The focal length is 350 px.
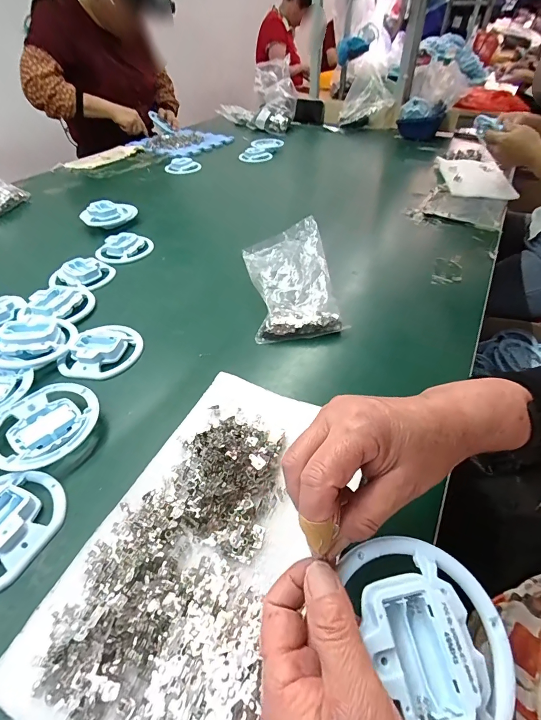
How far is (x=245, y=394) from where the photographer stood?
0.402 m

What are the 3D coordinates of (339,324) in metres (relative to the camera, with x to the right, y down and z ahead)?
(0.096, -0.049, 0.493)

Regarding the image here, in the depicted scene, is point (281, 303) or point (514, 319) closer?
point (281, 303)

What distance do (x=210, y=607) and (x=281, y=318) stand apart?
351 millimetres

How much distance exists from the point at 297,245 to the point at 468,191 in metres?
0.572

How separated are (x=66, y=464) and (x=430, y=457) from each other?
1.097 ft

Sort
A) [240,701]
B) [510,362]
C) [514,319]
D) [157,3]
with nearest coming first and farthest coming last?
[240,701] < [510,362] < [514,319] < [157,3]

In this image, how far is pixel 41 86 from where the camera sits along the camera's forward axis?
1.152 metres

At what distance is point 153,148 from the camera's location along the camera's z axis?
4.198 ft

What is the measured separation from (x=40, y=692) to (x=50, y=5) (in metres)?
1.760

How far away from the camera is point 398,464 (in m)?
0.208

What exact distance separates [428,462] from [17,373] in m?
0.457

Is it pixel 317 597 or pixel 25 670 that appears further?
pixel 25 670

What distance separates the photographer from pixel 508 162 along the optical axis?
0.801 meters

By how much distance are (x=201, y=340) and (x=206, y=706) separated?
37.2 cm

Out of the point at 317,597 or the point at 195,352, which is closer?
the point at 317,597

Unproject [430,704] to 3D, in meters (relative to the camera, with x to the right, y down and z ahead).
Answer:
(0.079, 0.169, 0.174)

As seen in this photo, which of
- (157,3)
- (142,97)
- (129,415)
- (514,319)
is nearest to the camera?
(129,415)

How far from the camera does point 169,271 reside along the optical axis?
647 millimetres

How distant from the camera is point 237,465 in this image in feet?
1.039

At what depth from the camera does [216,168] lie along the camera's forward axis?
1.152m

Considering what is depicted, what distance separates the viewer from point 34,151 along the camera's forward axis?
159.8cm

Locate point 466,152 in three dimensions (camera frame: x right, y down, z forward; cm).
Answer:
(58.5, -62.0, 105.7)
